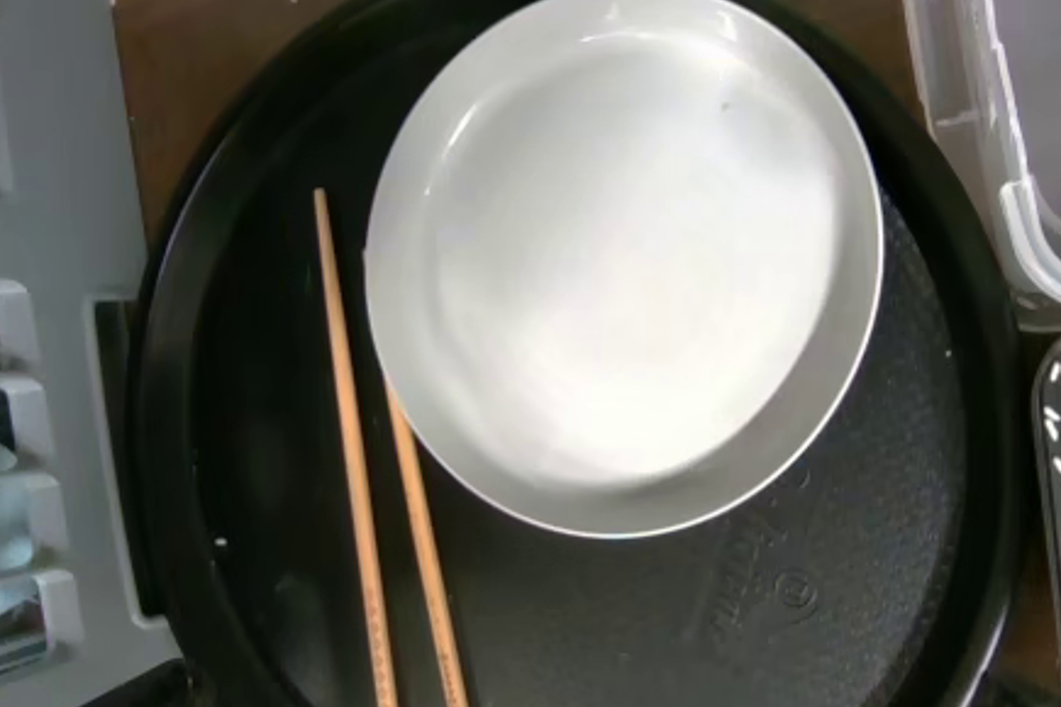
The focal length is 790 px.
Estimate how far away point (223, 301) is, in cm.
35.9
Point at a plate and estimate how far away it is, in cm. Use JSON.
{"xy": [623, 240], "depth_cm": 29.1}
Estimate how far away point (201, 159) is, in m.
0.337
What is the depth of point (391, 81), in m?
0.320
